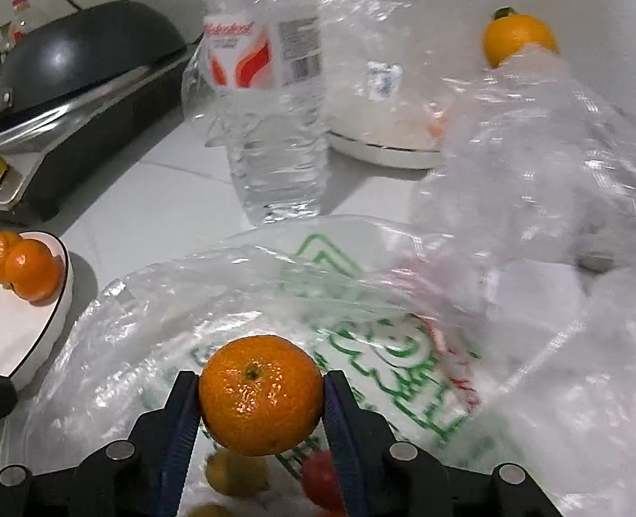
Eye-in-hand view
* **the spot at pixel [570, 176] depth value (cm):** 13.4
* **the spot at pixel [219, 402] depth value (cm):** 9.9
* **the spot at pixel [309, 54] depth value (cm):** 19.4
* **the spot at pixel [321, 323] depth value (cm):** 20.4
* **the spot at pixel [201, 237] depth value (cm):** 27.1
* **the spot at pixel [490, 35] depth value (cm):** 34.1
